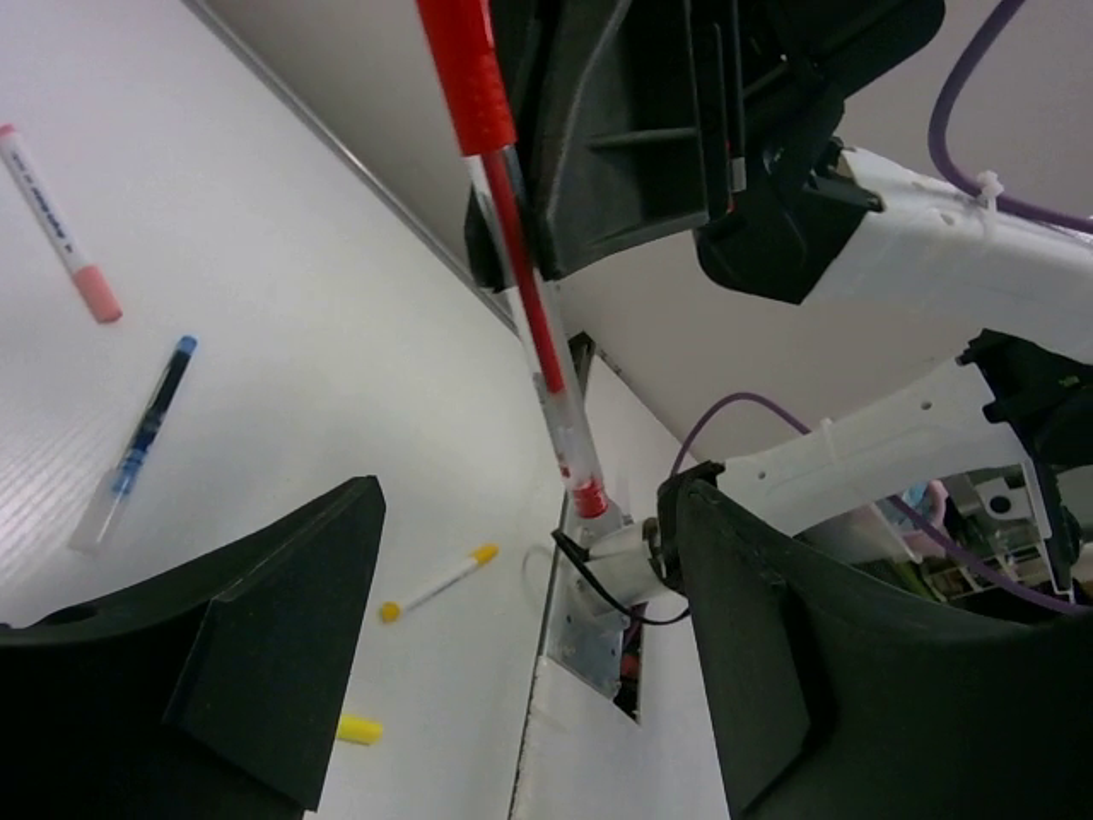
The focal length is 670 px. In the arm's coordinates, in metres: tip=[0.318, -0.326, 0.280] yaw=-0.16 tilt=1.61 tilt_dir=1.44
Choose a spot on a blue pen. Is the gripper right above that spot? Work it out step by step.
Blue pen: at (105, 511)
Going straight down, the gripper lands at: (100, 759)
Gap right in the picture ~ -0.044 m
Gap up in the picture ~ 0.105 m
Picture right, in the arm's axes = (cos(yaw), sin(yaw)) = (cos(-0.16), sin(-0.16)) = (0.987, -0.159)
Picture up, in the arm's axes = (-sin(yaw), cos(yaw)) = (0.159, 0.987)
Move = gap right * picture right + gap up * picture up = -0.044 * (0.987, -0.159) + 0.105 * (0.159, 0.987) = (-0.027, 0.111) m
New position = tip + move = (0.318, -0.326) + (-0.027, 0.111) = (0.291, -0.215) m
Distance to move = sqrt((-0.027)**2 + 0.111**2) = 0.114 m
Lined up (within 0.02 m)? 0.114 >= 0.02, so no
